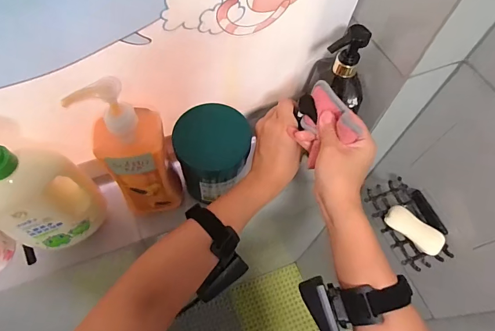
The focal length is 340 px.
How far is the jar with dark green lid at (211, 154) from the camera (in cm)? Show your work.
Endpoints: (206, 103), (206, 205)
Physical size: about 15.6 cm
Apparent size = 205 - 103 = 102 px
Depth = focal length * physical size / apparent size = 340 * 15.6 / 102 = 52.0 cm
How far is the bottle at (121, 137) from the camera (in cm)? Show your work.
Endpoints: (92, 82), (175, 208)
Physical size: about 19.9 cm
Apparent size = sqrt((175 - 92)^2 + (208 - 82)^2) = 151 px
Depth = focal length * physical size / apparent size = 340 * 19.9 / 151 = 44.8 cm
